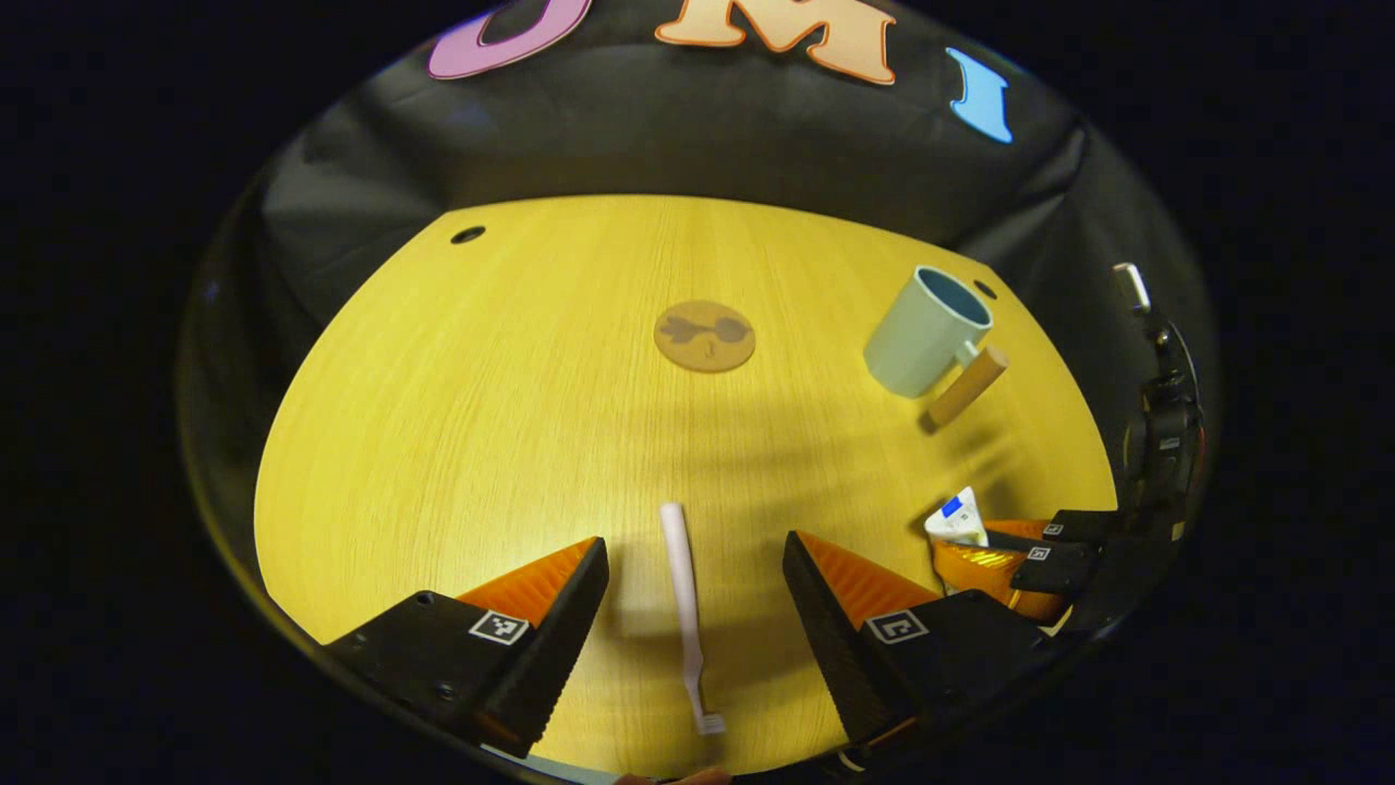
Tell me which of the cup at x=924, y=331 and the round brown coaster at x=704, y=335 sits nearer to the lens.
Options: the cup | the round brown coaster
the cup
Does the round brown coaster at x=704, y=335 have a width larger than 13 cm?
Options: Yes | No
No
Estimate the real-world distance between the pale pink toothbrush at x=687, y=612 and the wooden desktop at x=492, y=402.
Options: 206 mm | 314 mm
206 mm
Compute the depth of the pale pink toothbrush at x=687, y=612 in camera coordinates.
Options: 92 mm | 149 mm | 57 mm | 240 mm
149 mm
